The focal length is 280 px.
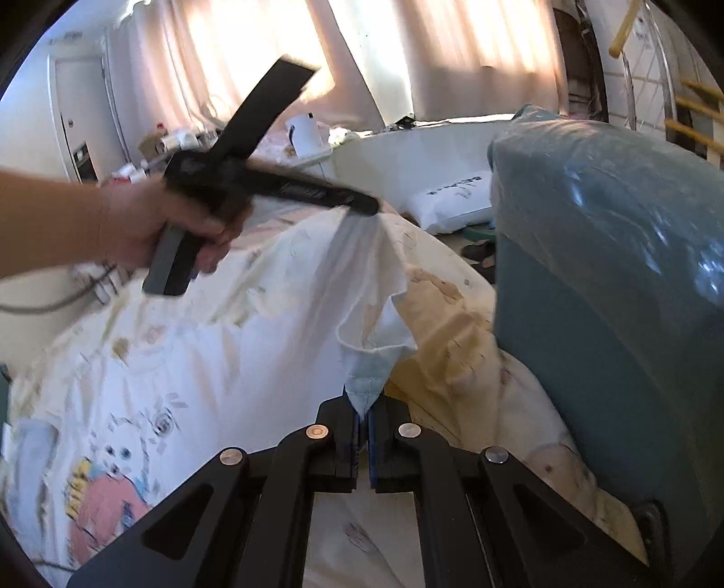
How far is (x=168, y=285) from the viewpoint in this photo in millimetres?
160

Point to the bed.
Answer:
(453, 326)

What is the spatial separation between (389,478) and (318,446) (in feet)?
0.072

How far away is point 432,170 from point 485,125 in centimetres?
44.5

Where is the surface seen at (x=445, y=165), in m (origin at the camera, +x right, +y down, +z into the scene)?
(0.457, -0.741, 1.351)

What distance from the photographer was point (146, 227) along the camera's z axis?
133mm

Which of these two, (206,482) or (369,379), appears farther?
(369,379)

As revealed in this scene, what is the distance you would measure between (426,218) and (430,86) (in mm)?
784

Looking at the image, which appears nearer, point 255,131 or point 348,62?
point 255,131

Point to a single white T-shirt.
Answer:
(234, 353)

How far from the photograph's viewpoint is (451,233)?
1.251m

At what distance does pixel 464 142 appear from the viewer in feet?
4.207

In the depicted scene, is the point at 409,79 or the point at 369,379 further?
the point at 409,79

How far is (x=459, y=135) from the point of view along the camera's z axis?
125.9 centimetres

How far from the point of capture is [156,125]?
104.1 cm

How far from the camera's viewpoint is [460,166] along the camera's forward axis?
135.5 centimetres

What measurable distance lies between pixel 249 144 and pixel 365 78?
1.436 meters

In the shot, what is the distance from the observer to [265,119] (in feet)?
0.437

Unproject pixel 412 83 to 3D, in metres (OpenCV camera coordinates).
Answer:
(0.265, -1.144, 1.119)
